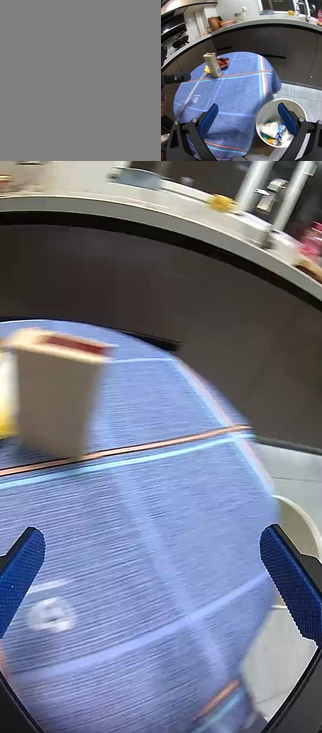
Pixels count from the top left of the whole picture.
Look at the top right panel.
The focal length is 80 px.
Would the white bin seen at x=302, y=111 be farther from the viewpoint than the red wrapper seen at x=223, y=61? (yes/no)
no

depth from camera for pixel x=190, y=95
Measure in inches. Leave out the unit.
11.1

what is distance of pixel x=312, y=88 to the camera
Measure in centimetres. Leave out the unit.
68.7

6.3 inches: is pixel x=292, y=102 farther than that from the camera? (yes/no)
yes

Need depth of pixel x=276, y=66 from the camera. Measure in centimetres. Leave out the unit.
81.7

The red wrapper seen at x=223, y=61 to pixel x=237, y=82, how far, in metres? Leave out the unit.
0.185

